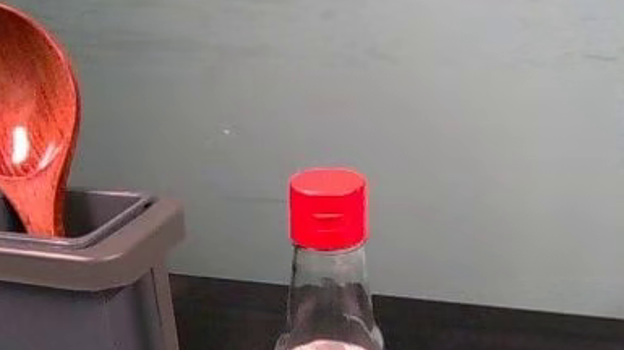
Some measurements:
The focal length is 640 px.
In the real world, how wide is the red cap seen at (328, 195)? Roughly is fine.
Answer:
3 cm
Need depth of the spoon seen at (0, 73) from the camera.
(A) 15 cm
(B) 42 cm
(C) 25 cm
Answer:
C
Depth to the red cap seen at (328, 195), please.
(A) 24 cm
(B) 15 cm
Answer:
A
